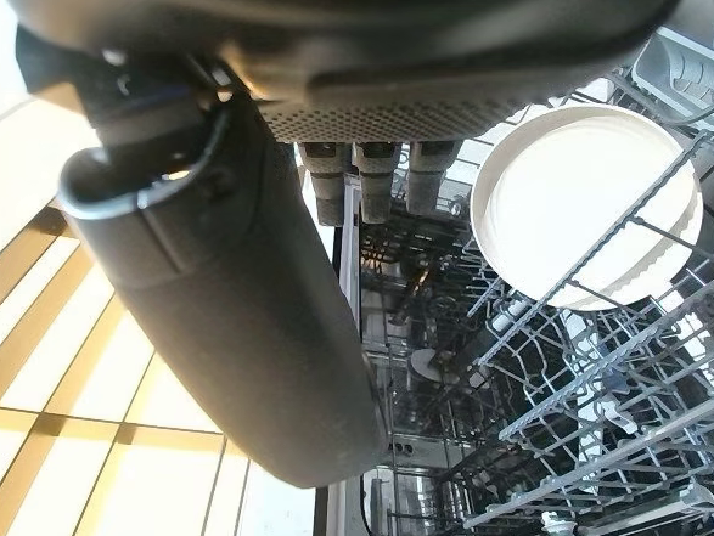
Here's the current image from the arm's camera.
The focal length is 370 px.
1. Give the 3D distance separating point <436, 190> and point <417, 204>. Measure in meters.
0.010 meters.
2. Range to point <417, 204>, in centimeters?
15.7 centimeters.
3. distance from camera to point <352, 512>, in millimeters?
272 millimeters.
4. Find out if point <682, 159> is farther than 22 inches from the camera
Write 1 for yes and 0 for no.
0
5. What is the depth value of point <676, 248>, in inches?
12.8 inches.
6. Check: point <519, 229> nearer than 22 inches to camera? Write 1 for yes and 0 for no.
1
